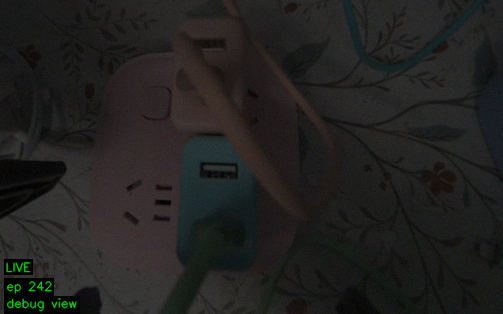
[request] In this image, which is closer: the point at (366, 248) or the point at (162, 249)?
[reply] point at (162, 249)
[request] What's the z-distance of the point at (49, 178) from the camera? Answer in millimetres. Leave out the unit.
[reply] 119
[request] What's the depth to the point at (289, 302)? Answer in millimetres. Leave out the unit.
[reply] 185
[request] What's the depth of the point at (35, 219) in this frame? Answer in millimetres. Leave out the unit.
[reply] 191
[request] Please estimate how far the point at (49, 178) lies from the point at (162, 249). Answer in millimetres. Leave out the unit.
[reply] 59
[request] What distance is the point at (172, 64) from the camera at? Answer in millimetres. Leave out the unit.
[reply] 170
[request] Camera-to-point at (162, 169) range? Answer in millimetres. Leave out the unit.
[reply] 163
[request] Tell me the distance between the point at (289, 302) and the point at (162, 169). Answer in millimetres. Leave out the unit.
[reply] 88
